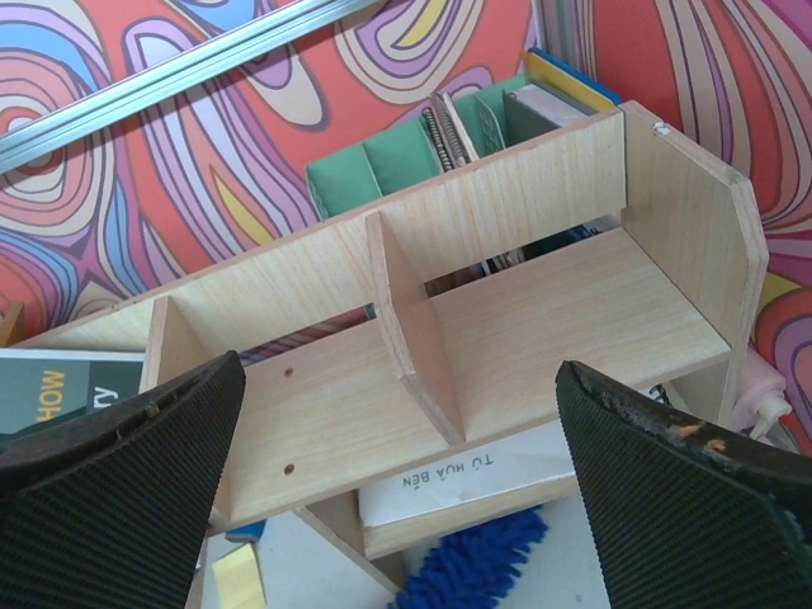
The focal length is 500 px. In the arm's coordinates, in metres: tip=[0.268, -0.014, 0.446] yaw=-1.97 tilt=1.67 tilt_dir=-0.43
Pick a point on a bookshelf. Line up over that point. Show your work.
Bookshelf: at (650, 301)
Spot straight below the gripper: (514, 579)
Error right in the picture ≈ 0.128 m
Error up in the picture ≈ 0.175 m
Picture right, in the arm's axes = (cos(yaw), sin(yaw)) = (cos(-1.97), sin(-1.97)) = (-0.389, -0.921)
Picture up, in the arm's axes = (-sin(yaw), cos(yaw)) = (0.921, -0.389)
Move = error right × picture right + error up × picture up = 0.128 × (-0.389, -0.921) + 0.175 × (0.921, -0.389) = (0.111, -0.186) m
Goal = tip + move = (0.268, -0.014) + (0.111, -0.186) = (0.379, -0.200) m
Distance to move = √(0.111² + (-0.186)²) = 0.217 m
Lined up before moving (within 0.02 m)? 0.217 ≥ 0.02, so no
